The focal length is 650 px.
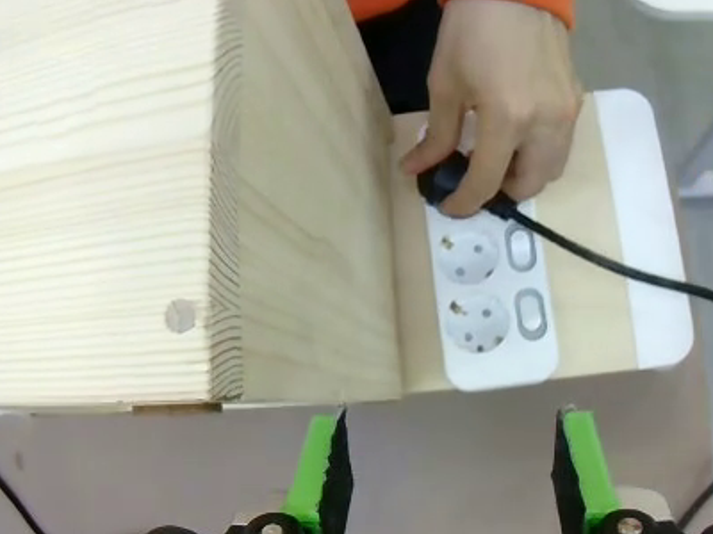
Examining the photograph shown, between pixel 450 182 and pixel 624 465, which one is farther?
pixel 624 465

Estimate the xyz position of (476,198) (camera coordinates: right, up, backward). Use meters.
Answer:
(0.066, 0.038, -0.352)

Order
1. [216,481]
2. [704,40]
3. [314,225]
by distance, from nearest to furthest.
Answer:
[314,225]
[216,481]
[704,40]

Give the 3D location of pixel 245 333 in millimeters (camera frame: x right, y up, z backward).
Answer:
(-28, -17, -162)

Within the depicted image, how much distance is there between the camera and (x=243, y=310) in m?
0.164

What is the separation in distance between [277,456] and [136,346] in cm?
35.7

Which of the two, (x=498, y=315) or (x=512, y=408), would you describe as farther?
(x=512, y=408)

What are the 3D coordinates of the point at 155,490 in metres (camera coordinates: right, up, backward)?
(-0.170, -0.183, -0.499)

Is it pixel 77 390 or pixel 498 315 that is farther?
pixel 498 315

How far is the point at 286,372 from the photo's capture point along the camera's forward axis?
7.52 inches

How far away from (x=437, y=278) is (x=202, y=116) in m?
0.259

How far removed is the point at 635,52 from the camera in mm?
1437

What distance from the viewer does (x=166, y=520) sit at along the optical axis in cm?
49.2

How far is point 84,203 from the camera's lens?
0.160 metres

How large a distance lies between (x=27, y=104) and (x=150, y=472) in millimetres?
402

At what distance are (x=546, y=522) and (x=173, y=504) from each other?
29.5 centimetres

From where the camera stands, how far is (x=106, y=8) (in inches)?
6.78

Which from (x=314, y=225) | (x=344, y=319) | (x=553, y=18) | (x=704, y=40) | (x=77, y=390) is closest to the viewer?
(x=77, y=390)

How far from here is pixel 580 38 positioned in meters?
1.477

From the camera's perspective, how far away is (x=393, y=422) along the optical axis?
0.468 meters

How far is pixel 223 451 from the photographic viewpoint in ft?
1.615

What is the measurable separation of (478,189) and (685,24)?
1.445 m

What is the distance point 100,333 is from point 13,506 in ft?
1.660
